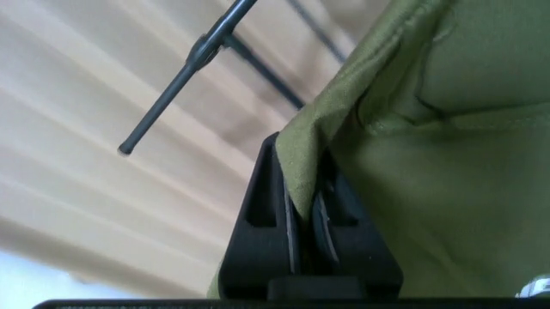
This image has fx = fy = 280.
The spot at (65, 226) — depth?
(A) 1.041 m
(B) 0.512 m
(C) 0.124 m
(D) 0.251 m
A

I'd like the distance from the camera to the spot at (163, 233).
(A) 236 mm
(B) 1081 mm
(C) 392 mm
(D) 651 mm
B

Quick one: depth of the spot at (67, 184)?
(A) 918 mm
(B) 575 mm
A

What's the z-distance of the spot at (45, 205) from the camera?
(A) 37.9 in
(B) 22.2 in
A

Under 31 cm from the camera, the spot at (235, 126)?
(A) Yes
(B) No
B

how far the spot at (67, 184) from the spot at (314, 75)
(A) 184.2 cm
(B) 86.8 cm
B

